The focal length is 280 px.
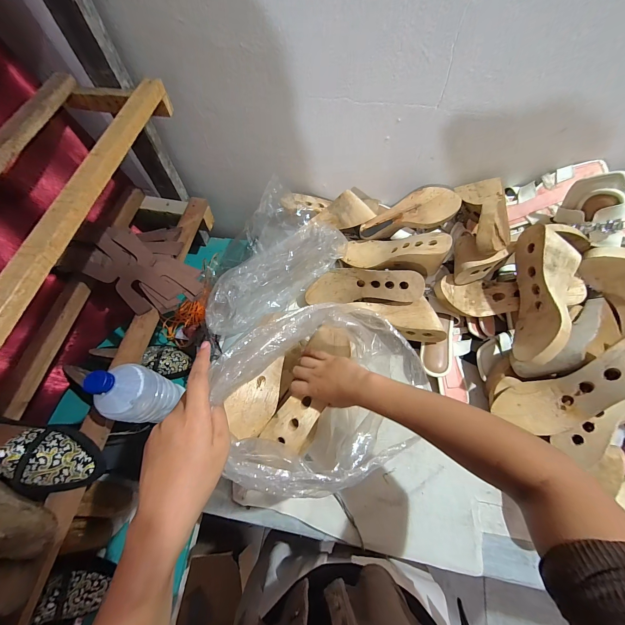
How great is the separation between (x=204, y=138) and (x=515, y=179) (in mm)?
669

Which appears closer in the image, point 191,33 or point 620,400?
point 620,400

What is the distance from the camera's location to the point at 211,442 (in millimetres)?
238

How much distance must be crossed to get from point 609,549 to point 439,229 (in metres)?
0.538

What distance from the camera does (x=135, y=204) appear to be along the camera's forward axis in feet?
2.236

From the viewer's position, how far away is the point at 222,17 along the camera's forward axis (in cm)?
42.9

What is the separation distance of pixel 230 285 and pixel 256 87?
372mm

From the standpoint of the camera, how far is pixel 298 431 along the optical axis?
412 millimetres

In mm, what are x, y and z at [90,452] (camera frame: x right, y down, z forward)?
(-335, 211, 417)

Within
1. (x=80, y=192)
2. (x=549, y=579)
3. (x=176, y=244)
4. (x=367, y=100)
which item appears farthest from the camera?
(x=176, y=244)

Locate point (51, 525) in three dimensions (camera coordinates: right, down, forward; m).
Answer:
(-0.368, 0.299, 0.389)

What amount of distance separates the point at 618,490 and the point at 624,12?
66.1 centimetres

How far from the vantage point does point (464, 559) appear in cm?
42.2

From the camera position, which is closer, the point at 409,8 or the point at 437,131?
the point at 409,8

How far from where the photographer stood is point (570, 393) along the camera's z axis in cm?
41.8

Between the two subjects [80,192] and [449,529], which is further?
[449,529]

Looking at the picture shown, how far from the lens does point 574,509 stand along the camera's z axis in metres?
0.213

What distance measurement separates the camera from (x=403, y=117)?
508 millimetres

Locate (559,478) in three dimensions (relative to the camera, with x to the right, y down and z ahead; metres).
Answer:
(0.207, 0.139, 0.231)

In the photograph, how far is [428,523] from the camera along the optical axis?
0.443 metres

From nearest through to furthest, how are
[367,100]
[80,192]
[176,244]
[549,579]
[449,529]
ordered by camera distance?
[549,579]
[80,192]
[449,529]
[367,100]
[176,244]

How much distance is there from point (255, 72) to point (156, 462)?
1.999 ft

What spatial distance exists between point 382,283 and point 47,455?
1.945 feet
